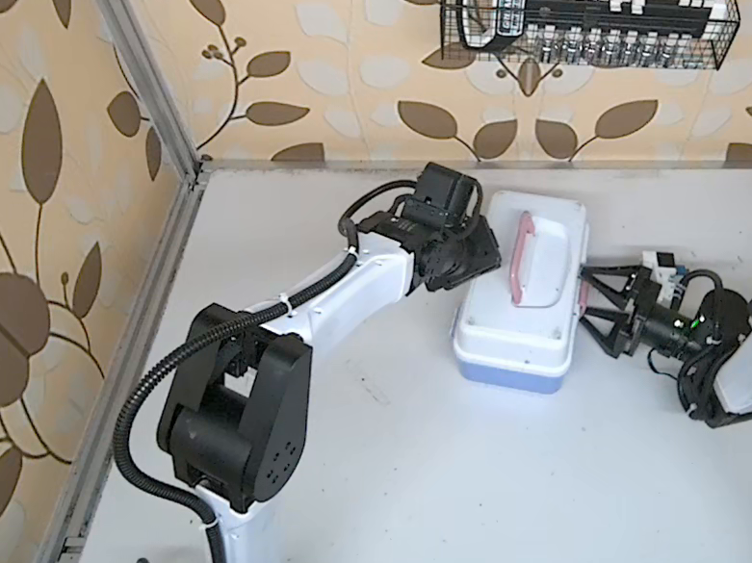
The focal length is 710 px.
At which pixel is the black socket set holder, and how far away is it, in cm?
(583, 18), 85.1 cm
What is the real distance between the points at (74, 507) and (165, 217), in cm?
49.4
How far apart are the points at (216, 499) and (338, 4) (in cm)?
72.2
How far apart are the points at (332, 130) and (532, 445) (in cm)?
62.7
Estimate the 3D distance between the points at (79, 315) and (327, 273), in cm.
54.0
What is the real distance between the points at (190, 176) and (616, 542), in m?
0.92
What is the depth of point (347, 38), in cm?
106.9
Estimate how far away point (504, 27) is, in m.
0.87
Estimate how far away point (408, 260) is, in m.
0.66
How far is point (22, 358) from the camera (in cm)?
84.3
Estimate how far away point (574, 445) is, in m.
0.93
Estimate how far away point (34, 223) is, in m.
0.87
